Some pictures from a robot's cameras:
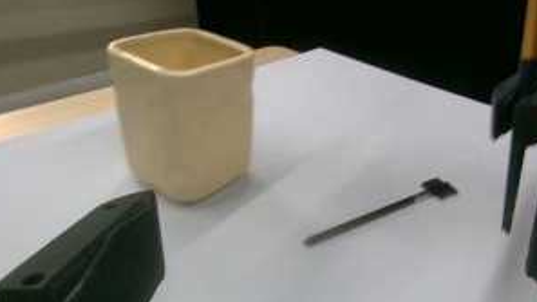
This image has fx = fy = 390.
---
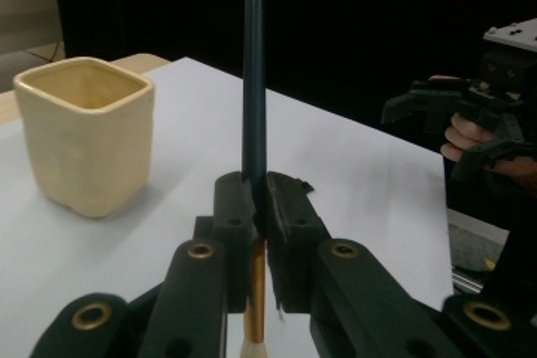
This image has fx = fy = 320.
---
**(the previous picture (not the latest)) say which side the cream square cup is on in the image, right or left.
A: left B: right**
A: left

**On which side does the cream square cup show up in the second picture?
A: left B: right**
A: left

